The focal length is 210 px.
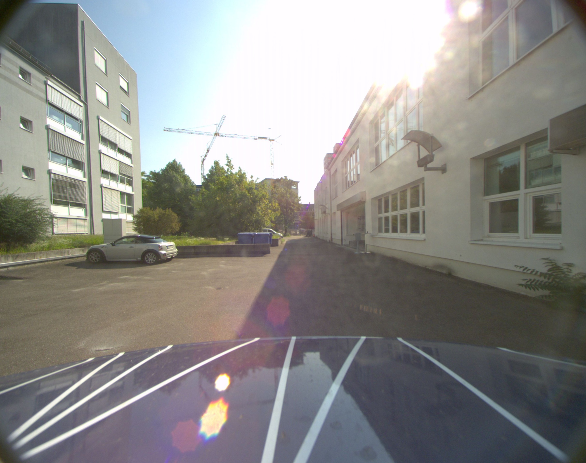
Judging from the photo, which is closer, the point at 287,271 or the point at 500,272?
the point at 500,272

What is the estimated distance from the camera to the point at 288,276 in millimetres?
7078

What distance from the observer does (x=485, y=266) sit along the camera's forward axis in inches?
189

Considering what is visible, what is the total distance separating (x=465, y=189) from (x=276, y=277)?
236 inches

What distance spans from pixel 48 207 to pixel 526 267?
23768mm

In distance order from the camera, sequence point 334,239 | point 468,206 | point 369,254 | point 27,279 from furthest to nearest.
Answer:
1. point 334,239
2. point 369,254
3. point 27,279
4. point 468,206

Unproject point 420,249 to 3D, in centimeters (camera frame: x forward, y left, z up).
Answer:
(728, -448, -54)

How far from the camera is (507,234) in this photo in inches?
196

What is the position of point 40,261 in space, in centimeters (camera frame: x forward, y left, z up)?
(864, 1066, -116)

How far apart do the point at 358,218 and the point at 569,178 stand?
1566 centimetres

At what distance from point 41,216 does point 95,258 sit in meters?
2.56

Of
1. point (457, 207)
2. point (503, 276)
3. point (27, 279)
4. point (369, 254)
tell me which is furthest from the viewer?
point (369, 254)

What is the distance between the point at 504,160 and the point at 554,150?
206 centimetres

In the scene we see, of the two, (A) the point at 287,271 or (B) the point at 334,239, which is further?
(B) the point at 334,239

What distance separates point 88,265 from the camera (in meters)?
9.47

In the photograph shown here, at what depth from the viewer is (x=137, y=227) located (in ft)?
63.9

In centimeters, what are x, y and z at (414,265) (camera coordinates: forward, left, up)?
(770, -451, -120)

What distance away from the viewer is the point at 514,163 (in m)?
4.68

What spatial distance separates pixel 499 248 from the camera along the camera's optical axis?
483 cm

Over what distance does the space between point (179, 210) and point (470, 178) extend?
3670 centimetres

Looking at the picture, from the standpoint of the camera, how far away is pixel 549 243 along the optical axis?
12.8 feet

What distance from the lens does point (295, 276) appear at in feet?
23.6

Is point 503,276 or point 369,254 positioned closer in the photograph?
point 503,276
